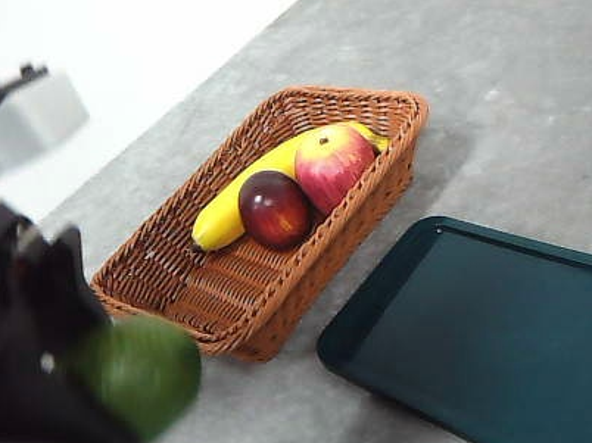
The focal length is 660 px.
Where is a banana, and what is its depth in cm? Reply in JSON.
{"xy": [217, 227], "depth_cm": 57.4}
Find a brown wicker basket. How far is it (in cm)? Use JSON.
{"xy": [240, 296], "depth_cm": 56.1}
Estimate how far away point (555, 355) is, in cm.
43.0
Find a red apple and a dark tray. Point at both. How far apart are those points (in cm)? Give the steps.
Red apple: at (335, 153), depth ≈ 53.8 cm
Dark tray: at (567, 359), depth ≈ 42.5 cm
Gap in the image plane ≈ 22.4 cm
Depth gap = 53.8 - 42.5 = 11.3 cm
Distance = sqrt(gap in the image plane^2 + depth gap^2) = sqrt(22.4^2 + 11.3^2) = 25.1 cm
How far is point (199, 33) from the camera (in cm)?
89.6
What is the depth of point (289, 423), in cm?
47.0
